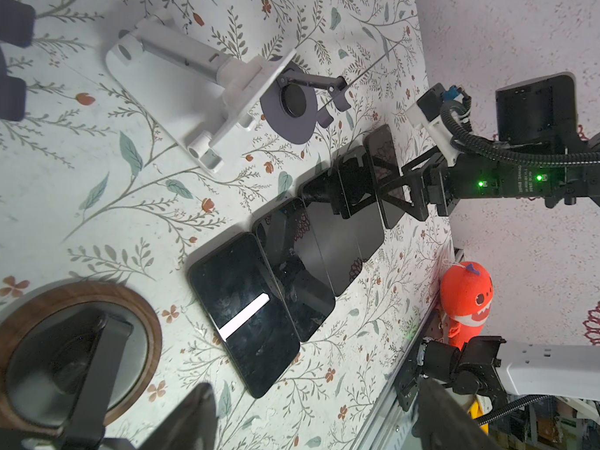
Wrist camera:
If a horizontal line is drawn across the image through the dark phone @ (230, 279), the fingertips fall below it.
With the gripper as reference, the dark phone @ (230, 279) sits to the left.
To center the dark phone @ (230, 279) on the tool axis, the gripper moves 7.8 centimeters left and 6.7 centimeters down.
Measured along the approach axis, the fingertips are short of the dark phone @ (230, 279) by 15.7 centimeters.
